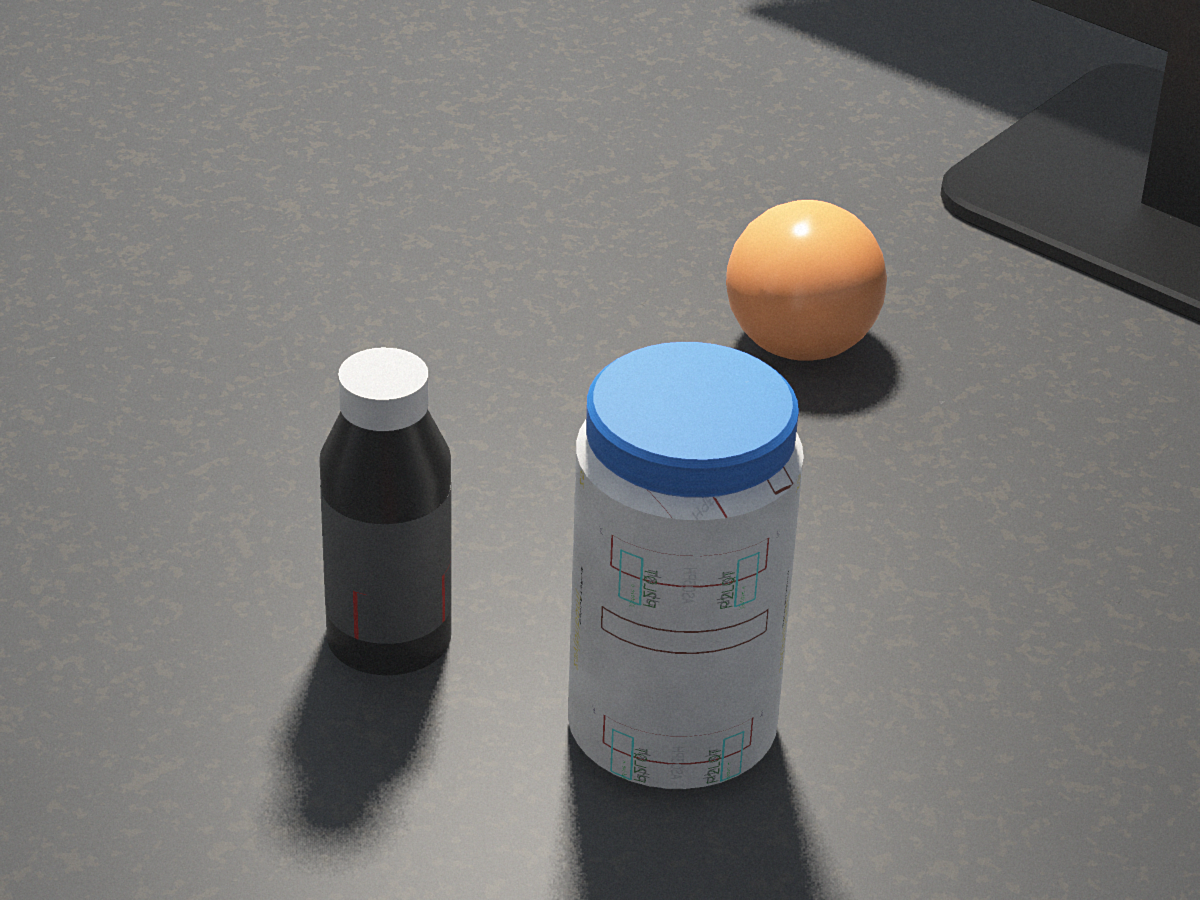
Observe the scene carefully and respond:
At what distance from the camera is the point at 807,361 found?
111.4 centimetres

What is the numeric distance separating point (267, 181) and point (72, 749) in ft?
1.225

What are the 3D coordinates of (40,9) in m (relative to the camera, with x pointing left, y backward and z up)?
(0.279, -1.337, 0.220)

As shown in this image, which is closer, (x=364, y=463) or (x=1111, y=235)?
(x=364, y=463)

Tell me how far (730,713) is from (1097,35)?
23.11 inches

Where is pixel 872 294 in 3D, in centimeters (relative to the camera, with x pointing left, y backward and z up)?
(-11.0, -108.3, 6.3)

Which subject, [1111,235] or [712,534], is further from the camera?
[1111,235]

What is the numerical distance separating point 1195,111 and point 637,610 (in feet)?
1.437

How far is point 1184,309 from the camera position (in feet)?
3.758

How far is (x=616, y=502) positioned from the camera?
83.9 cm

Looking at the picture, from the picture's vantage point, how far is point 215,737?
0.923 m

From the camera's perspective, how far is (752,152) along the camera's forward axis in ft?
4.092

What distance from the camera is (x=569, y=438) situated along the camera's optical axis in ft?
3.498

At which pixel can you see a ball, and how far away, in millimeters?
(806,280), 1069 millimeters

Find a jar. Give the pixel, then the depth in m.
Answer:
(682, 563), 0.842 m

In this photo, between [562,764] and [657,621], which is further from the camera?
[562,764]

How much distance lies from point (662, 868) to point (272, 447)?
0.882 ft

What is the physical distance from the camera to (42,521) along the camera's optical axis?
1.014 meters

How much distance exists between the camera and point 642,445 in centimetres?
82.8
